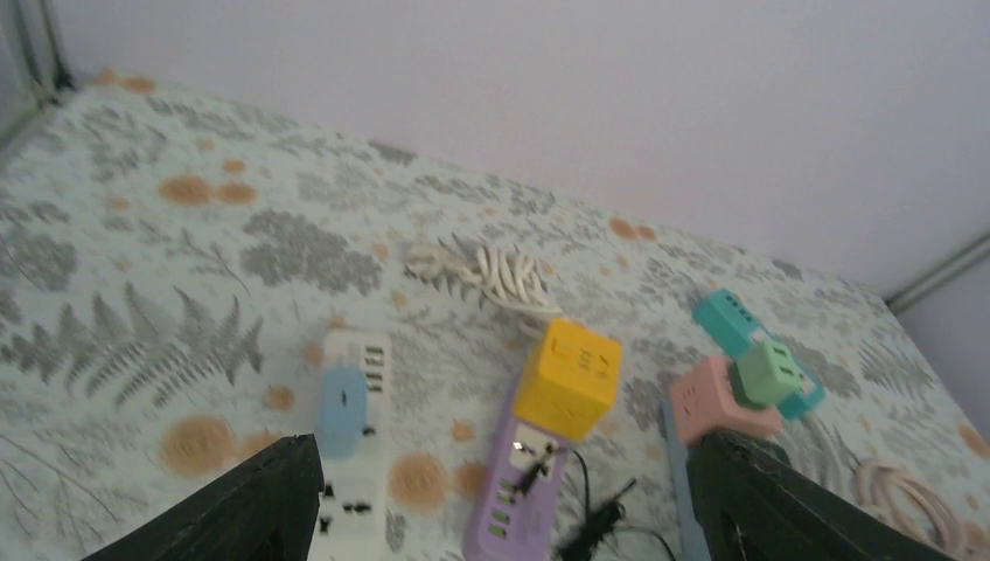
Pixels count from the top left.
1. What would the pale blue plug at column 341, row 420 measure tip to tip? Answer in cm.
6.0 centimeters
2. check: width of the pale blue plug at column 341, row 420 < 5.1 centimeters? Reply YES or NO.
YES
3. Compute the depth of the pale blue plug at column 341, row 420 in camera coordinates. Answer in cm.
29.2 centimeters
4. So how far is the purple power strip at column 510, row 528 from the pale blue plug at column 341, row 420? Answer in cm.
13.4 centimeters
5. Could you figure out which of the teal power strip at column 723, row 316 and the purple power strip at column 510, row 528 is farther away?
the teal power strip
